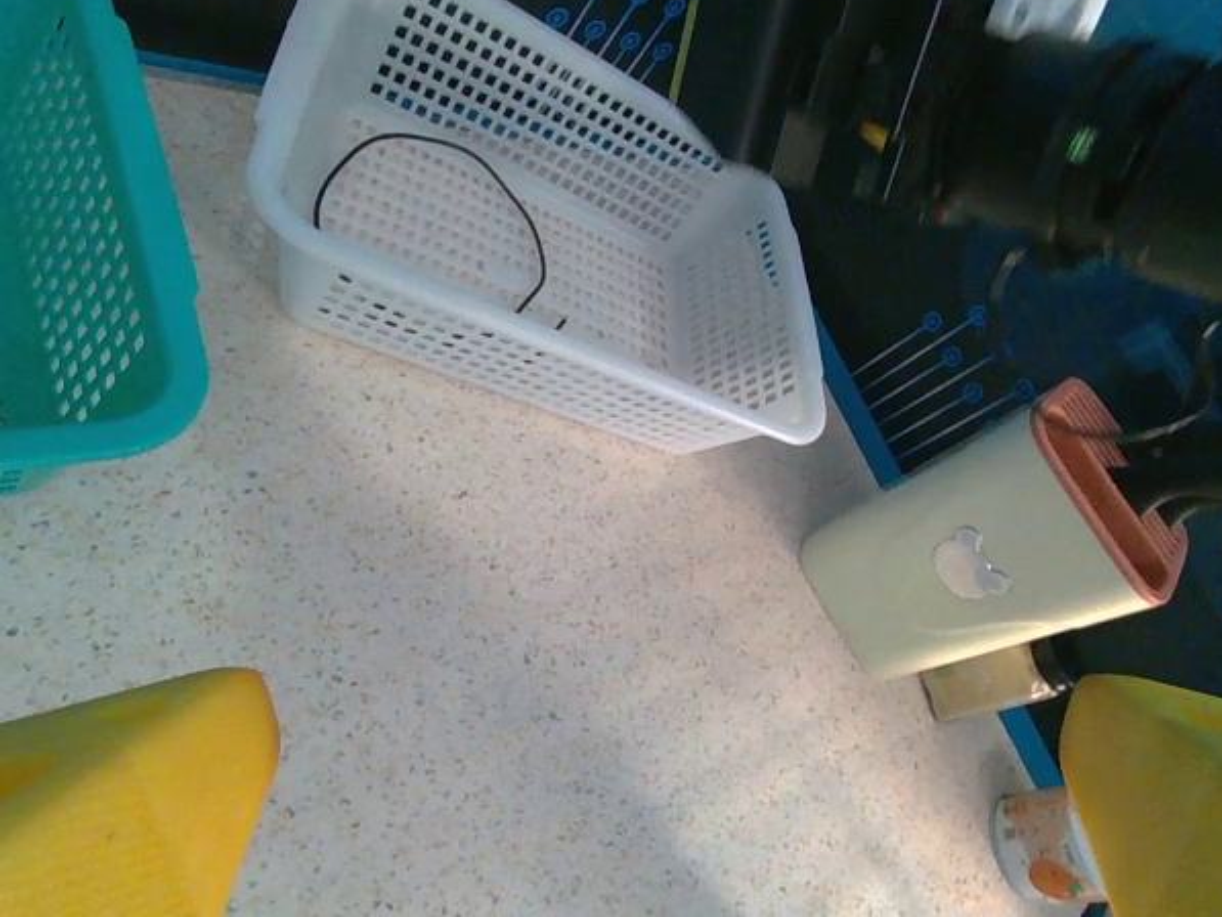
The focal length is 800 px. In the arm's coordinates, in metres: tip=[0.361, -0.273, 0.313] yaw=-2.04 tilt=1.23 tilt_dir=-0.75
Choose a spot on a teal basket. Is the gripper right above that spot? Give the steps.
Teal basket: pixel (103, 353)
Spot straight below the gripper: below the picture
Gap right in the picture ≈ -0.097 m
Gap up in the picture ≈ 0.177 m
Picture right, in the arm's axes = (cos(yaw), sin(yaw)) = (cos(-2.04), sin(-2.04)) = (-0.452, -0.892)
Picture up, in the arm's axes = (-sin(yaw), cos(yaw)) = (0.892, -0.452)
Move = gap right × picture right + gap up × picture up = -0.097 × (-0.452, -0.892) + 0.177 × (0.892, -0.452) = (0.202, 0.007) m
New position = tip + move = (0.361, -0.273) + (0.202, 0.007) = (0.563, -0.266) m
Length of the move = √(0.202² + 0.007²) = 0.202 m
Lined up (within 0.02 m)? 0.202 ≥ 0.02, so no
